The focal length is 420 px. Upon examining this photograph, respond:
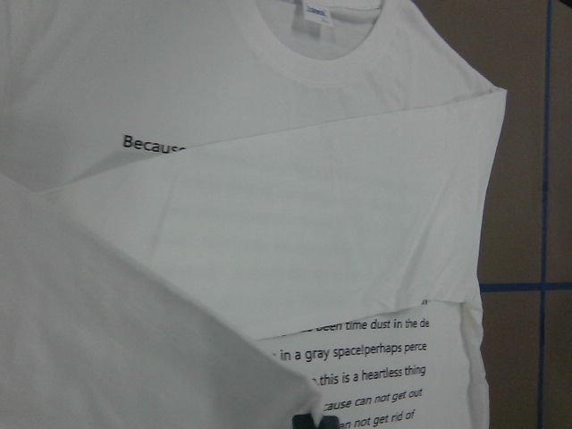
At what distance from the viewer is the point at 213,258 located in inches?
12.70

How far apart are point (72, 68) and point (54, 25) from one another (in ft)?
0.10

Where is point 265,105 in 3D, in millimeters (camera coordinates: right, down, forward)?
(-17, -95, 352)

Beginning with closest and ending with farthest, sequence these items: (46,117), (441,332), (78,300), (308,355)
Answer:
(78,300) → (46,117) → (308,355) → (441,332)

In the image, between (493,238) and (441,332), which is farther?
(493,238)

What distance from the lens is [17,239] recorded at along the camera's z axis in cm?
24.0

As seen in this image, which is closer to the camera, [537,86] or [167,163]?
[167,163]

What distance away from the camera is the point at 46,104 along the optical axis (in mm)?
271

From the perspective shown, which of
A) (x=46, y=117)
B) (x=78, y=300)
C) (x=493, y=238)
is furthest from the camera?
(x=493, y=238)

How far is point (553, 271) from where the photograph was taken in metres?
0.56

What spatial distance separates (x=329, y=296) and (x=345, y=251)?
0.04 meters

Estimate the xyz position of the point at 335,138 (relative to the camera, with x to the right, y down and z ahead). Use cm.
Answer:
(4.6, -7.3, 38.6)

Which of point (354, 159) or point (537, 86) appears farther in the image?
point (537, 86)

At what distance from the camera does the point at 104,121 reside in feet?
0.95

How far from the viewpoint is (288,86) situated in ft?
1.19

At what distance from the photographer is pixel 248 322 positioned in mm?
334

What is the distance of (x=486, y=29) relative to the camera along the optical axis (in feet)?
1.67

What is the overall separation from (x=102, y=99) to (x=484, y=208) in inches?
16.60

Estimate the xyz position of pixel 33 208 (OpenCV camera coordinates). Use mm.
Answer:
(-149, -5, 245)

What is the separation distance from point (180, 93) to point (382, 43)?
8.70 inches

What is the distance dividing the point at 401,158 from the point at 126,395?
1.072 ft

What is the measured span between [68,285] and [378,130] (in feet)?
1.00

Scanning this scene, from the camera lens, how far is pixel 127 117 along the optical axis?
296 millimetres
